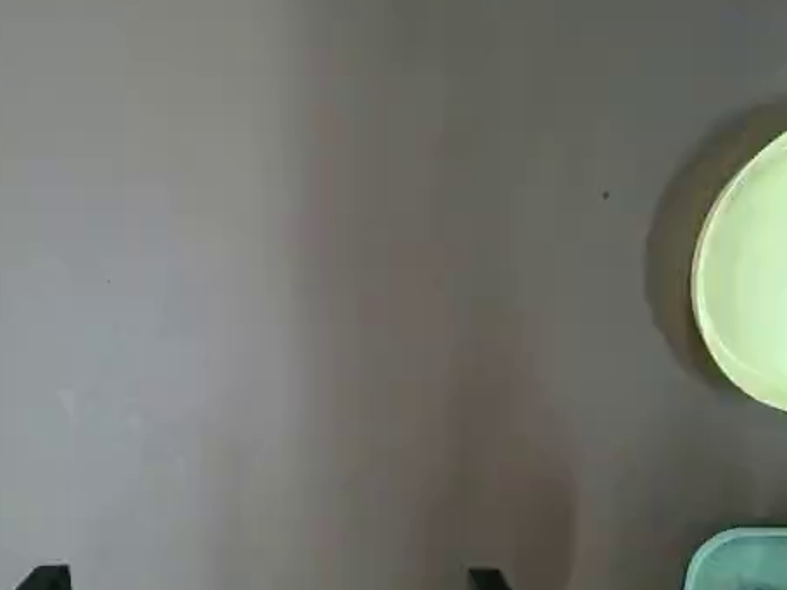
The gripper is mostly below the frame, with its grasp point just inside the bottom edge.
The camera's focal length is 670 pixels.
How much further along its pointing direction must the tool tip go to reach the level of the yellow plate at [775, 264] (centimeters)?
I'd say 27.0 centimeters.
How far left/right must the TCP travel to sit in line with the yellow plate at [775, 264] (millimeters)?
My estimate is 292 millimeters to the right.
